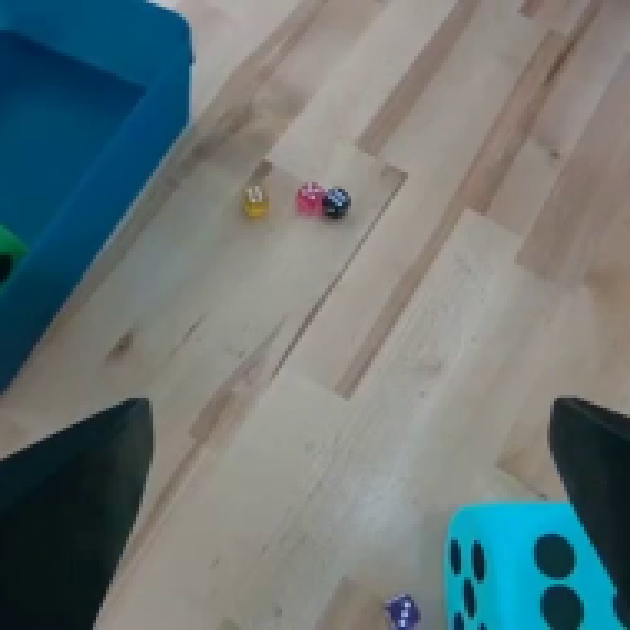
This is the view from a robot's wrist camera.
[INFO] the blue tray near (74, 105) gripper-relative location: Left: 169 mm; up: 61 mm; forward: 316 mm.
